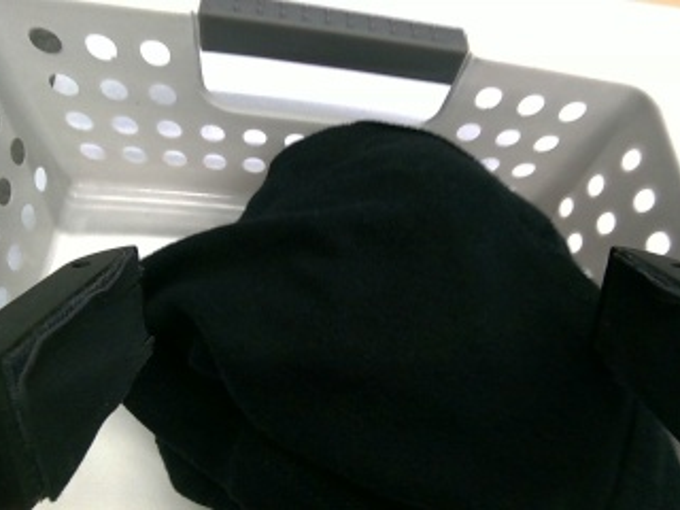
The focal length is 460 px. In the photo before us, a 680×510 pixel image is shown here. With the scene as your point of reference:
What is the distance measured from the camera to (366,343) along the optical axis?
0.09m

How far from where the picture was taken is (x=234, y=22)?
129mm

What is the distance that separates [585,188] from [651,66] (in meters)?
0.17

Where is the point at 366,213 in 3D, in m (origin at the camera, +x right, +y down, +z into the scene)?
(0.006, -0.009, 0.098)

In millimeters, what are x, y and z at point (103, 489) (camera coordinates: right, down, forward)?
(-75, 75, 145)

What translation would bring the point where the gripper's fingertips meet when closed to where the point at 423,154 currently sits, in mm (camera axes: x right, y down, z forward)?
(12, -27, 3)

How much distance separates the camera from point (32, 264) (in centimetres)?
16.1

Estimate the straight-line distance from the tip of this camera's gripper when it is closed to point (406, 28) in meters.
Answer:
0.07

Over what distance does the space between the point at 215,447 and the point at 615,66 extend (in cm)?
29.7

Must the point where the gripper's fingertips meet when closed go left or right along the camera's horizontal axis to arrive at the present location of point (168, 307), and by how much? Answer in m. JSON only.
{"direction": "left", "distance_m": 0.046}

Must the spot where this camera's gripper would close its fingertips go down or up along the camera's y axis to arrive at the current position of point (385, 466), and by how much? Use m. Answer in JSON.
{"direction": "down", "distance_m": 0.036}

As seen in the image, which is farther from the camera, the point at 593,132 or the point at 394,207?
the point at 593,132

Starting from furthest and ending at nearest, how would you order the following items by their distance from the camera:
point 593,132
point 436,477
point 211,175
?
1. point 211,175
2. point 593,132
3. point 436,477

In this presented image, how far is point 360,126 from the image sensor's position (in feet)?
0.50

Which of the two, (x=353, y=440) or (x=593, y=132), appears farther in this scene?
(x=593, y=132)

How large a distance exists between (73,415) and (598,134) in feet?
0.56

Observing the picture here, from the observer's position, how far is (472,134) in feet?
0.54

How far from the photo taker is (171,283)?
0.341 ft

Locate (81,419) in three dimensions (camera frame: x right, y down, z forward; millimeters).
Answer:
(-41, 26, 72)

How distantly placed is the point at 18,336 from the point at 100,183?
138 millimetres

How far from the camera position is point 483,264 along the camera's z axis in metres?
0.10

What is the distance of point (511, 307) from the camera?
93 mm

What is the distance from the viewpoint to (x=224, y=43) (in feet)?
0.44

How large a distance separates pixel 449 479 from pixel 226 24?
0.413ft

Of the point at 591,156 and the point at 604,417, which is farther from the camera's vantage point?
the point at 591,156

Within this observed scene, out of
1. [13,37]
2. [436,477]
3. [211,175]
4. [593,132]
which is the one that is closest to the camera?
[436,477]
